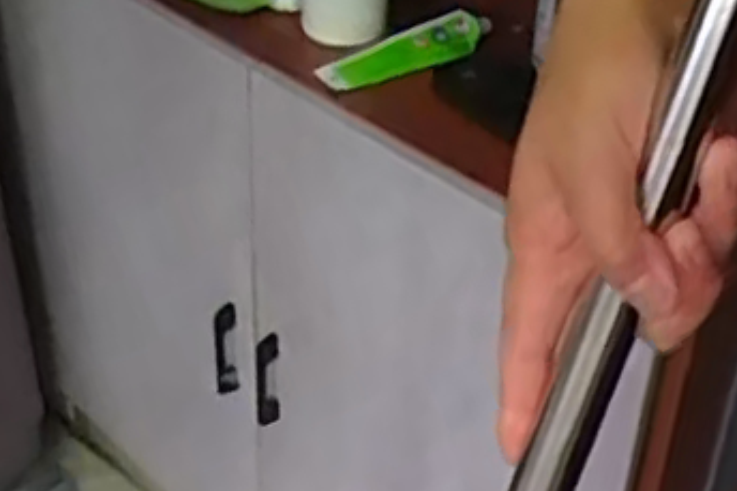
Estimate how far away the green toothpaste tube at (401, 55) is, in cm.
106.3
